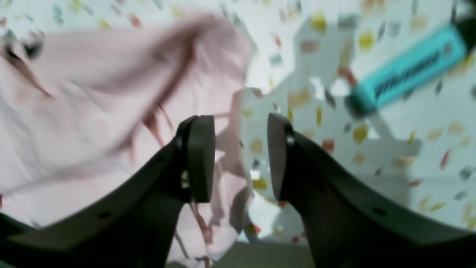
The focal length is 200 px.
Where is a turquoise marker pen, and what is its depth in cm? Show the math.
Position in the image: (405, 71)
Edge pixels: (407, 51), (426, 80)
Size in the image = √((426 − 407)² + (80 − 51)²) = 35 px
Actual size ≈ 2.4 cm
Depth = focal length × actual size ÷ size in the image = 200 × 2.4 ÷ 35 = 13.7 cm
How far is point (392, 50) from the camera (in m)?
0.140
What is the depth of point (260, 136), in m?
0.162
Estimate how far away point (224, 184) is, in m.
0.173
